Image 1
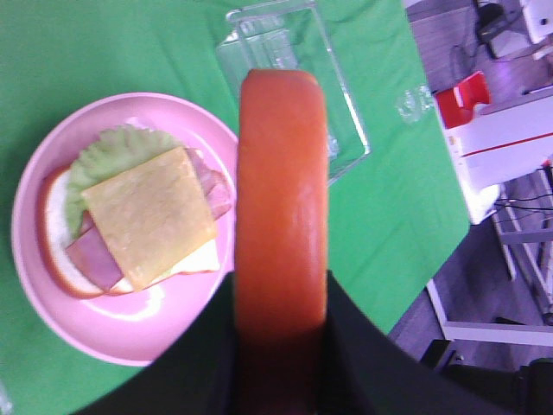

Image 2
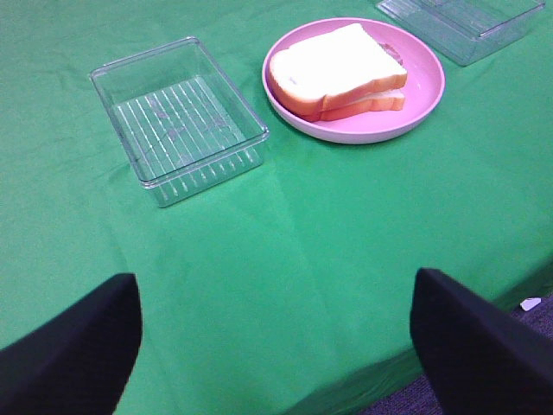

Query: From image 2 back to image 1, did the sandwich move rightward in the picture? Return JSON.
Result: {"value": "no"}
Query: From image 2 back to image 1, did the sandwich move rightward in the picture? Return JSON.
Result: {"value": "no"}
